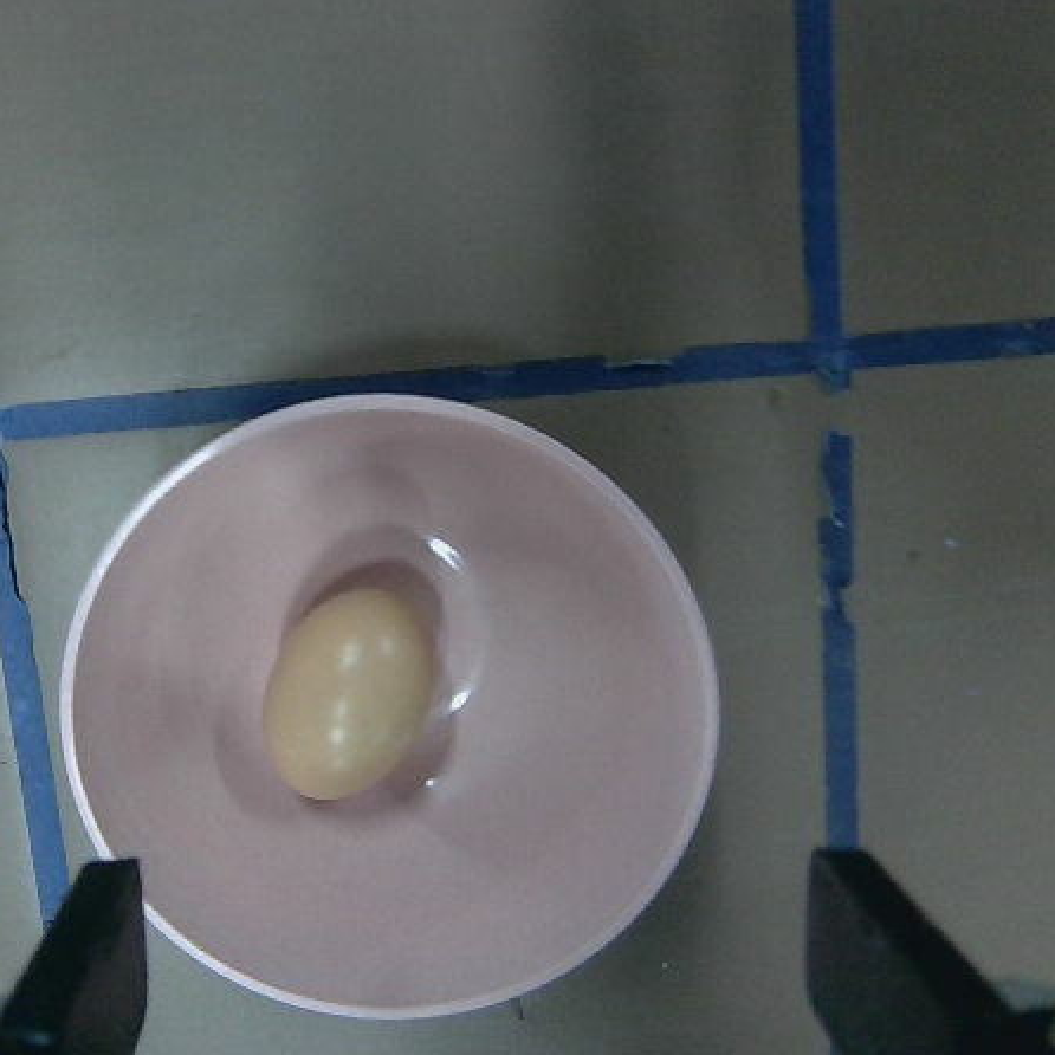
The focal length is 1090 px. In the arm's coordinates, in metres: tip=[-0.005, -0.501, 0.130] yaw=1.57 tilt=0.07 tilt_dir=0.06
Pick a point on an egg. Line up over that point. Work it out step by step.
Egg: pixel (353, 677)
Where the gripper would land: (429, 637)
Error right in the image ≈ -0.019 m
Error up in the image ≈ -0.006 m
Image right, in the arm's axes = (cos(yaw), sin(yaw)) = (cos(1.57), sin(1.57)) = (0.001, 1.000)
Image up, in the arm's axes = (-sin(yaw), cos(yaw)) = (-1.000, 0.001)
Move = error right × image right + error up × image up = -0.019 × (0.001, 1.000) + (-0.006) × (-1.000, 0.001) = (0.006, -0.019) m
Goal = tip + move = (-0.005, -0.501) + (0.006, -0.019) = (0.001, -0.520) m
Distance to move = √(0.006² + (-0.019)²) = 0.01992 m
Lined up before moving (within 0.02 m)? 0.01992 < 0.02, so yes
